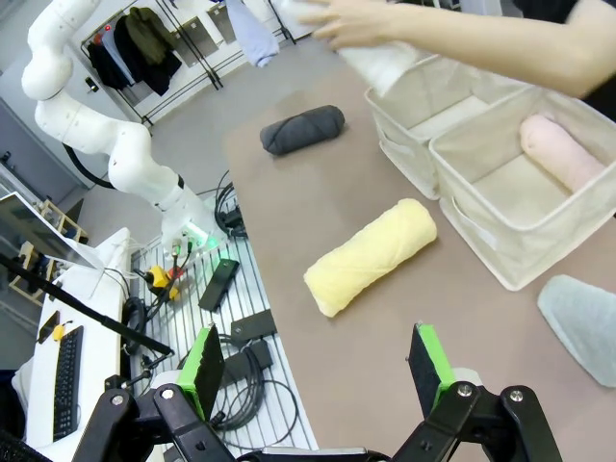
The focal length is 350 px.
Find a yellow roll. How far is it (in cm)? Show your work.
Pixel: (371, 256)
Endpoints: (313, 297), (427, 211)
Span in the image = √((427 - 313)² + (297 - 211)²) = 143 px
Physical span ≈ 21.8 cm
Distance = focal length · physical span / span in the image = 350 · 21.8 / 143 = 53.4 cm
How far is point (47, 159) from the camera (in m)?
3.73
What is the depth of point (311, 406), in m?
0.48
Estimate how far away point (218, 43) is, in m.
3.64
